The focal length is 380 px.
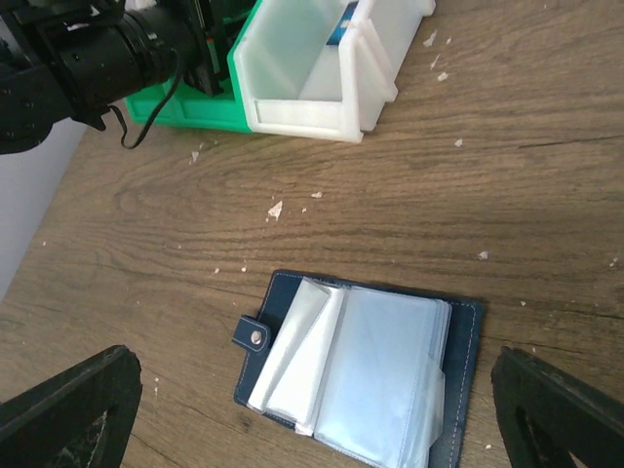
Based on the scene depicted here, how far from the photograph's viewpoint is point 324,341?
0.823 ft

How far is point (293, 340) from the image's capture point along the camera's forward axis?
26.0cm

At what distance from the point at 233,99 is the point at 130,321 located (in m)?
0.24

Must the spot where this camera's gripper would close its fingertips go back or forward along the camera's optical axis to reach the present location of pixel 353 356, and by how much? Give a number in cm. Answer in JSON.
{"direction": "forward", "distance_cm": 13.9}

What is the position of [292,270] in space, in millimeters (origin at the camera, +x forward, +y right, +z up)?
(302, -14, -29)

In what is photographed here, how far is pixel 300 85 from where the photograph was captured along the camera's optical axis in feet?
1.20

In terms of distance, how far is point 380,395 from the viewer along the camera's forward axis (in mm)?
216

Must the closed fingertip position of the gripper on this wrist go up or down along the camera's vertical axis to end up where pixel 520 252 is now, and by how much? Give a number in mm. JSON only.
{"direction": "up", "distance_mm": 24}

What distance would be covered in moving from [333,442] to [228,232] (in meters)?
0.21

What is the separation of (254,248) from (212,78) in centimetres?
16.2

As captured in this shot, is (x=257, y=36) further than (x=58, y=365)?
No

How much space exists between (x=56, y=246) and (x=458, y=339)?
568 mm

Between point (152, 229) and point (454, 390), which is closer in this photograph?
point (454, 390)

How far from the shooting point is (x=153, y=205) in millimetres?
450

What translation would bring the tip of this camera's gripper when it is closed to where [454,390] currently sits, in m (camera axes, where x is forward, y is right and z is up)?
(0.109, 0.077, -0.050)

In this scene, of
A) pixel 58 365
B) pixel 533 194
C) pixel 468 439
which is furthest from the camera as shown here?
pixel 58 365

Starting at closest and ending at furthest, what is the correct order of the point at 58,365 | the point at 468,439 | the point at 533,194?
1. the point at 468,439
2. the point at 533,194
3. the point at 58,365

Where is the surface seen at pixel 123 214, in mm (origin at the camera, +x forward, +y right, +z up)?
(480, -237, 25)

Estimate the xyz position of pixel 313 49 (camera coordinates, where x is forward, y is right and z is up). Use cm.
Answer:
(37.2, 0.3, 18.2)

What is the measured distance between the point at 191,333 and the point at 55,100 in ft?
0.69

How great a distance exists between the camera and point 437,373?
20.3 centimetres

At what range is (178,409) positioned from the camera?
1.017 feet

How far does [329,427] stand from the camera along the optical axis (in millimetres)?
225

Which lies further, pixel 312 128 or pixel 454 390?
pixel 312 128

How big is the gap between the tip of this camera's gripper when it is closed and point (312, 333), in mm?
166

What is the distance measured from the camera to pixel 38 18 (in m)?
0.25

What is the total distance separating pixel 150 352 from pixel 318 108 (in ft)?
0.88
